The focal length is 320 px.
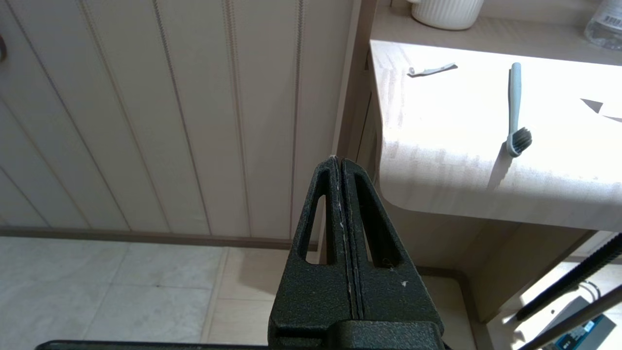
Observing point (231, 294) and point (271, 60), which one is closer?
point (271, 60)

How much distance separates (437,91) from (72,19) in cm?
65.2

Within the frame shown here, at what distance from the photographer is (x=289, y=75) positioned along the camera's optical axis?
0.642 meters

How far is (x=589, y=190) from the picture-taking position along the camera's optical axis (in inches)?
11.61

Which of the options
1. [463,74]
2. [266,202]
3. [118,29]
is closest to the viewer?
[463,74]

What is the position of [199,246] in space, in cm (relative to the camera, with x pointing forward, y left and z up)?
(110.8, 39.5, -23.8)

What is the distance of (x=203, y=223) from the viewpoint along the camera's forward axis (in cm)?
105.7

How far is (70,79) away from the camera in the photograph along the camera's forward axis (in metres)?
0.666

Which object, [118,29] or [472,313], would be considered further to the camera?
[472,313]

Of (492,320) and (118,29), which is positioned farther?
(492,320)

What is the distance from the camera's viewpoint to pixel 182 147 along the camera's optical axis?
2.636 feet

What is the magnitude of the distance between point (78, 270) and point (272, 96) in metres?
0.925

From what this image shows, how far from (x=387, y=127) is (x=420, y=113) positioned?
0.041m

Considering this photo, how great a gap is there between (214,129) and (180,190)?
0.930 feet

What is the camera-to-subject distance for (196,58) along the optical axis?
0.623m

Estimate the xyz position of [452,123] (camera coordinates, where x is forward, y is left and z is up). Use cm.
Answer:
(31.2, -13.9, 5.5)

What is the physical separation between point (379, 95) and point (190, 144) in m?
0.596

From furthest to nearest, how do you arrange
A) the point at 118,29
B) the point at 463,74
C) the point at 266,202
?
the point at 266,202 → the point at 118,29 → the point at 463,74

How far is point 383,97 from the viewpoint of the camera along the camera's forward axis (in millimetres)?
326

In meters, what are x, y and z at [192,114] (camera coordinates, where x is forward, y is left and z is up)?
(0.723, 0.274, 0.148)

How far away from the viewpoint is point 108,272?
1.042 meters

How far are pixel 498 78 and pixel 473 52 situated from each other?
63 millimetres

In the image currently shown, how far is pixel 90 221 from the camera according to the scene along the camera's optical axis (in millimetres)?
1083
